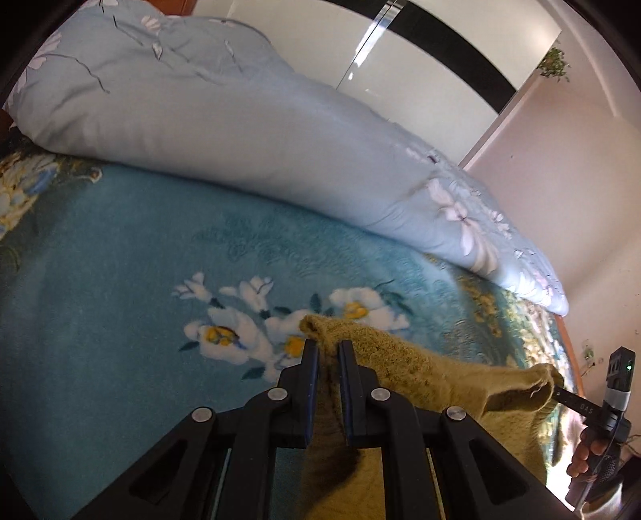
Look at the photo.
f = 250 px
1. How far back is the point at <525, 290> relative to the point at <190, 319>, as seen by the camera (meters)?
0.312 m.
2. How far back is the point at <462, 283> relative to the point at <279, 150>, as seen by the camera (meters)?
0.104 m.
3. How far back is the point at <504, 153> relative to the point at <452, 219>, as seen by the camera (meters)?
1.708 m.
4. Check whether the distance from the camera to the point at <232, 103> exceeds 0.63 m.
No.
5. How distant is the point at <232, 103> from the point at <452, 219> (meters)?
0.408 m.
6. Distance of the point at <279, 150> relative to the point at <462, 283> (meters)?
0.348 m.
